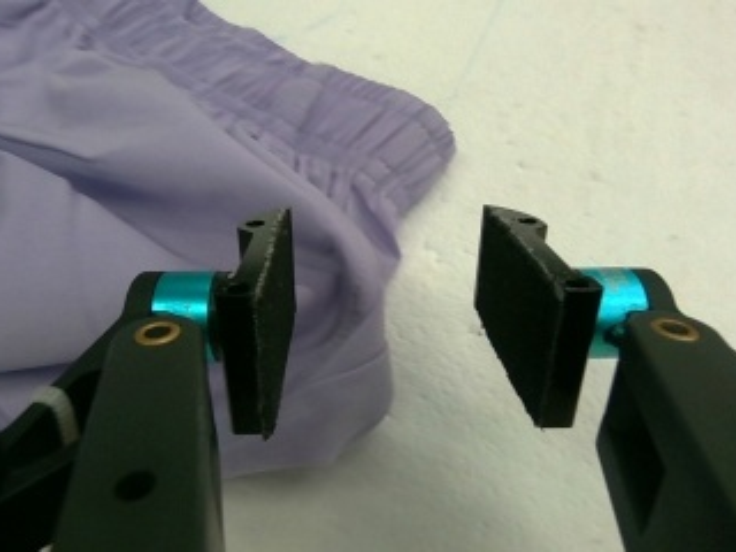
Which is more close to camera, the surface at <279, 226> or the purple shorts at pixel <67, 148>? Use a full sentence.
Between the surface at <279, 226> and the purple shorts at pixel <67, 148>, the one closer to the camera is the surface at <279, 226>.
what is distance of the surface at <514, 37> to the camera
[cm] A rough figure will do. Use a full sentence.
Relative to the camera, the surface at <514, 37> sits at a depth of 22 centimetres.
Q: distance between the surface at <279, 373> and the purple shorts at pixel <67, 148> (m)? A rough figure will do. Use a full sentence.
Measured point to point, the surface at <279, 373> and the purple shorts at pixel <67, 148> are 0.14 metres apart.
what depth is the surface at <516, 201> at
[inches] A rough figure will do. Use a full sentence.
From the viewpoint of this photo, the surface at <516, 201> is 7 inches away.
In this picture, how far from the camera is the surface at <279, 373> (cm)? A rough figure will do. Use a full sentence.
From the viewpoint of this photo, the surface at <279, 373> is 9 centimetres away.
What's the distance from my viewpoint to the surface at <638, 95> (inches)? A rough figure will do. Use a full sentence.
The surface at <638, 95> has a depth from the camera of 8 inches.
